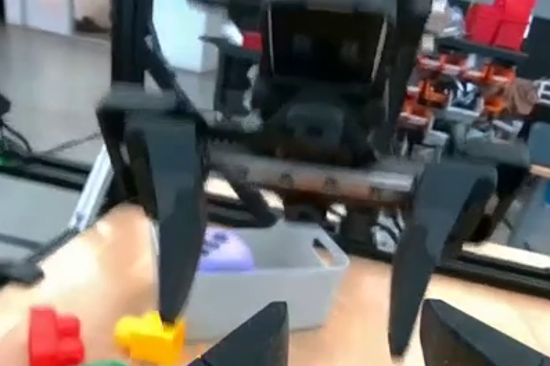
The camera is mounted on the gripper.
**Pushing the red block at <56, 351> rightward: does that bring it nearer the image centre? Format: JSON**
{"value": "yes"}

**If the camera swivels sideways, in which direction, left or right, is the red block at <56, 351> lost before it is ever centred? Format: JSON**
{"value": "right"}

